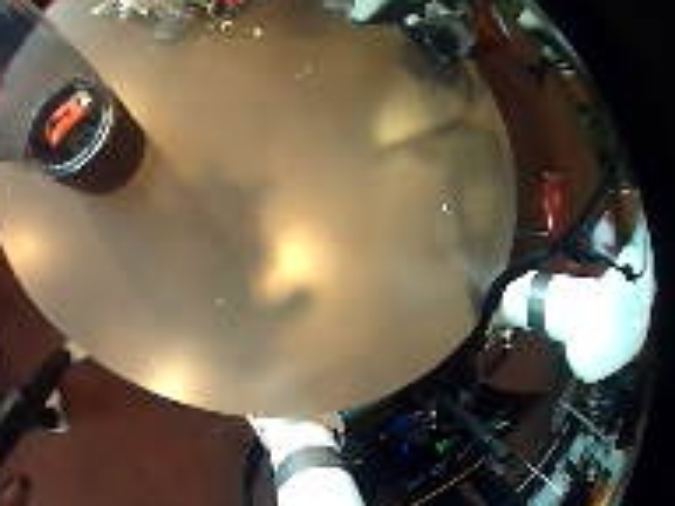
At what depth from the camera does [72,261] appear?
21.0cm

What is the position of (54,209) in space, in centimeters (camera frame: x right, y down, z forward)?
(-33.3, -8.4, 20.4)

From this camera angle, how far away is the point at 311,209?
1.080 feet

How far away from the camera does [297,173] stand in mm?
326

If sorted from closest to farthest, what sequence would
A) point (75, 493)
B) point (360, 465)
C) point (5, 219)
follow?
point (5, 219), point (360, 465), point (75, 493)

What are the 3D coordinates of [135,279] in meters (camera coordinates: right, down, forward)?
(-0.227, 0.022, 0.243)

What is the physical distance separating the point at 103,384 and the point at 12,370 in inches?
26.31

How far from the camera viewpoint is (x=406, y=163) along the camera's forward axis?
1.262 ft

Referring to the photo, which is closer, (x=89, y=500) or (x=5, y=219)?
(x=5, y=219)

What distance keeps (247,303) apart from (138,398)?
1179 millimetres

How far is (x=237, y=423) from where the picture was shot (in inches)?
42.55

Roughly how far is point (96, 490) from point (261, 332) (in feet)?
5.948

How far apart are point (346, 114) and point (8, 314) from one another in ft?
5.733

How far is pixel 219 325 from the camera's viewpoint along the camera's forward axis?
0.281 m

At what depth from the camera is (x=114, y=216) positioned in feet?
0.779

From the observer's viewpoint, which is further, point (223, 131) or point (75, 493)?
point (75, 493)

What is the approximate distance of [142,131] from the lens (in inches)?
9.91

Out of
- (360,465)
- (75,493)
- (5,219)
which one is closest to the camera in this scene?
(5,219)

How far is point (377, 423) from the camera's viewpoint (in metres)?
0.464

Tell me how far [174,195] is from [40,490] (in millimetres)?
2296

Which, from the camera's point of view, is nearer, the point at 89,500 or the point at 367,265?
the point at 367,265

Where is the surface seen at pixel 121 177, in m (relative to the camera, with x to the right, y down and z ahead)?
(-0.226, -0.103, 0.231)

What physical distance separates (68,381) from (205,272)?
4.444 feet
